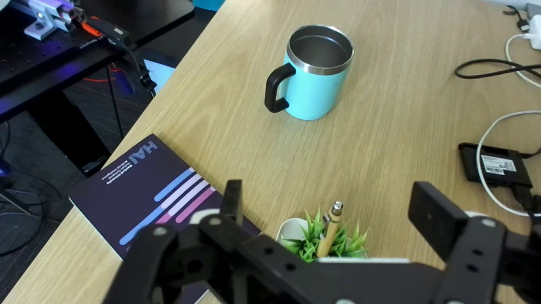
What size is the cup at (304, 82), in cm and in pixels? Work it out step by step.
Actual span ≈ 13.5 cm
Edges: (291, 114), (327, 26)
Apparent span = √((327 − 291)² + (114 − 26)²) = 95 px
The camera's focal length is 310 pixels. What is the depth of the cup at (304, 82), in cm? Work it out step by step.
Depth = focal length × actual span / apparent span = 310 × 13.5 / 95 = 44.1 cm
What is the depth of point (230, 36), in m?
0.57
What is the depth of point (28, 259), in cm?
108.0
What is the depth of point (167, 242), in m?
0.10
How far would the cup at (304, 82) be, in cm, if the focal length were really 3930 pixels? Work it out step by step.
Depth = focal length × actual span / apparent span = 3930 × 13.5 / 95 = 558.5 cm
